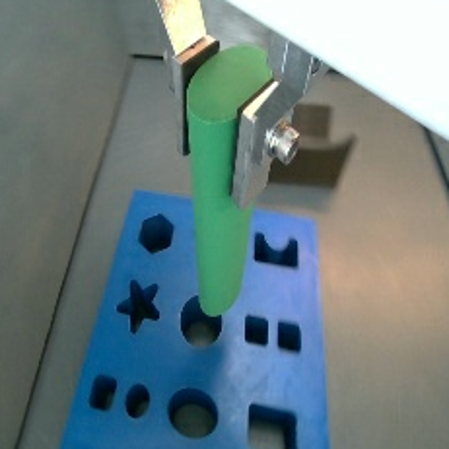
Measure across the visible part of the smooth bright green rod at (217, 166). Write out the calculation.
Actual span ≈ 15.8 cm
Edges: (200, 303), (233, 48)
Apparent span = √((233 − 200)² + (303 − 48)²) = 257 px
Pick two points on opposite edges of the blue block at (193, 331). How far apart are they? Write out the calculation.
Actual span ≈ 22.8 cm
Edges: (94, 331), (321, 331)
Apparent span = 321 − 94 = 227 px
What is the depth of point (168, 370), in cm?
28.7
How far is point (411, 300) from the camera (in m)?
0.373
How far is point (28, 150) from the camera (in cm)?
38.2
